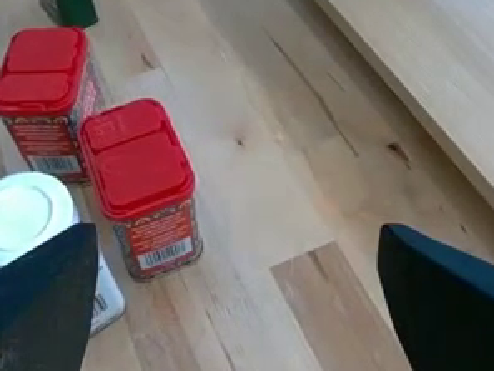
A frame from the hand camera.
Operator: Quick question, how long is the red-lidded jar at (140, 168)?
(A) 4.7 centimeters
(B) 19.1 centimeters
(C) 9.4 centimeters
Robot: C
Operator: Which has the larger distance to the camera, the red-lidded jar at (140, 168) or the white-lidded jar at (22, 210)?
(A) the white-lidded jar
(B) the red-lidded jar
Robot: B
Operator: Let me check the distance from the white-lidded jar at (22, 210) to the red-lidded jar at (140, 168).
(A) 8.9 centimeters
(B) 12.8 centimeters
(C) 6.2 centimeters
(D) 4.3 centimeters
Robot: C
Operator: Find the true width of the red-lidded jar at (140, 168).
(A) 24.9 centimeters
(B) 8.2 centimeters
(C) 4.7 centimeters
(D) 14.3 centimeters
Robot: C
